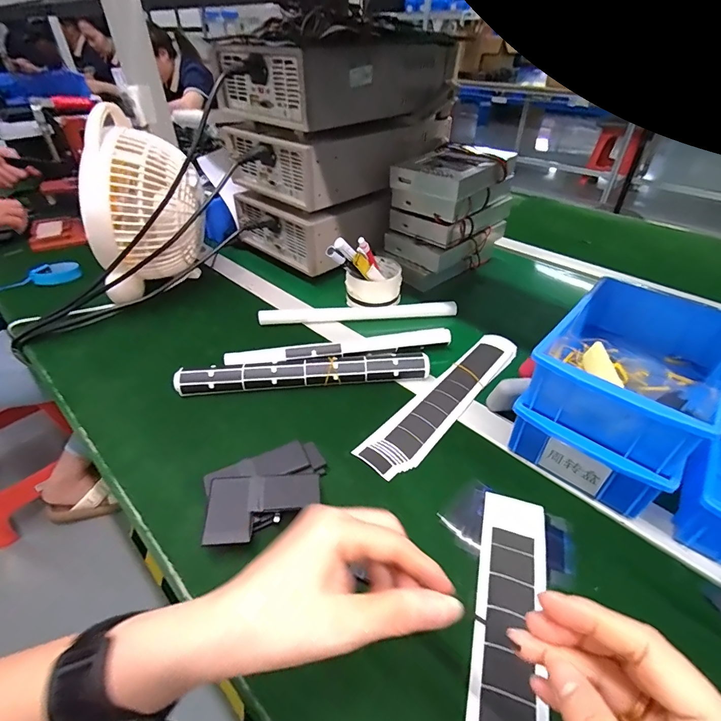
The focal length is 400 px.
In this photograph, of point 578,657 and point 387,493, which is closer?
point 578,657

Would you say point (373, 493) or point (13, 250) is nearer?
point (373, 493)

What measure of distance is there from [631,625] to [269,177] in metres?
0.689

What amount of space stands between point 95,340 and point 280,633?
1.697 ft

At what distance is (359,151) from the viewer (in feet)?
2.038

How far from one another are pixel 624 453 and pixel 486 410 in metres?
0.155

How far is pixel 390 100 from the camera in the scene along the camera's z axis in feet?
2.017

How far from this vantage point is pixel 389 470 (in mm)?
396

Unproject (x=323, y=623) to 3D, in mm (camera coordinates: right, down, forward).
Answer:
(-18, 130, 198)

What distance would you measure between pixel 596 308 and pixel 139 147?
639 mm

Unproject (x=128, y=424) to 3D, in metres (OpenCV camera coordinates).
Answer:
(-0.256, 0.070, 0.443)

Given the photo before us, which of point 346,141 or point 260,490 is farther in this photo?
point 346,141

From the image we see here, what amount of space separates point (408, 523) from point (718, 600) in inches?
9.59

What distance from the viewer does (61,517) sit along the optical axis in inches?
44.77

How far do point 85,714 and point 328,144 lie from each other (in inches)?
24.41

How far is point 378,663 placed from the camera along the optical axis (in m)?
0.279

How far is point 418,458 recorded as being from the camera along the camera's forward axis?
0.408 meters

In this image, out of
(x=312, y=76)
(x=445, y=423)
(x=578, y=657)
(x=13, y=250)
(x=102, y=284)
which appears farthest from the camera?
(x=13, y=250)

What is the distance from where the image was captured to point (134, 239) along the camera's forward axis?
1.823 feet

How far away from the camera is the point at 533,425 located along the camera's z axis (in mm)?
377

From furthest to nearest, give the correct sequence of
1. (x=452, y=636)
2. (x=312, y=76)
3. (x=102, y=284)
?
(x=102, y=284) → (x=312, y=76) → (x=452, y=636)

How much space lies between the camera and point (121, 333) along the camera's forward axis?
1.891 feet

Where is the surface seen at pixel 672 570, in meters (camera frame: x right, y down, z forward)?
(0.256, 0.173, 0.329)
